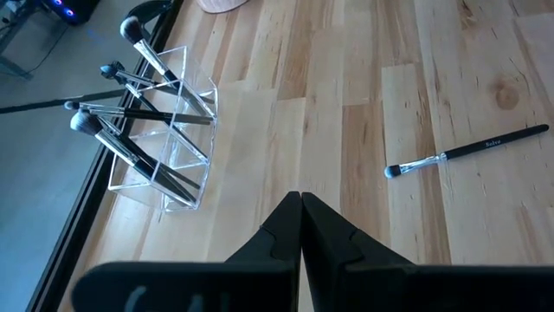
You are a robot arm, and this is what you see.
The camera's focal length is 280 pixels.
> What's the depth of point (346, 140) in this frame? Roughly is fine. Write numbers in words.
thirty centimetres
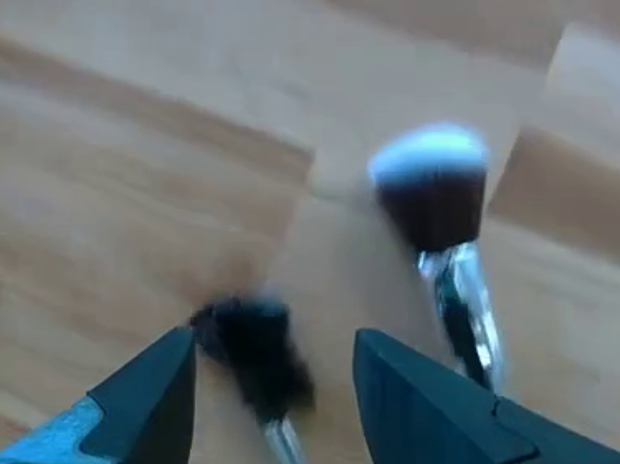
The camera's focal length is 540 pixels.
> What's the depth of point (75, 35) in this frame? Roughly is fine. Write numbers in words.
twelve centimetres
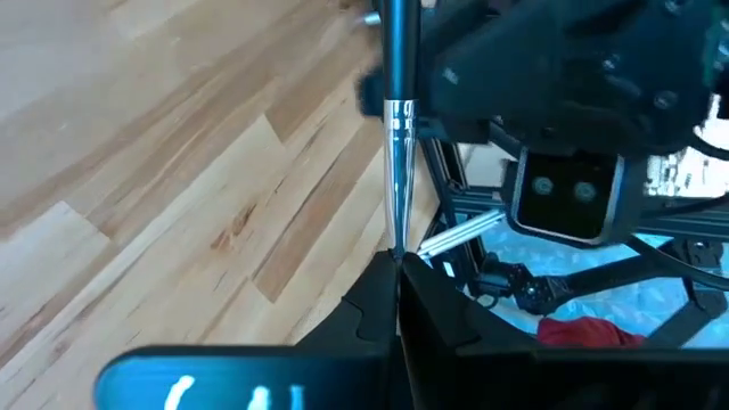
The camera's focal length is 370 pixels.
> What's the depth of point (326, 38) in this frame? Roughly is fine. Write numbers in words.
thirty-five centimetres
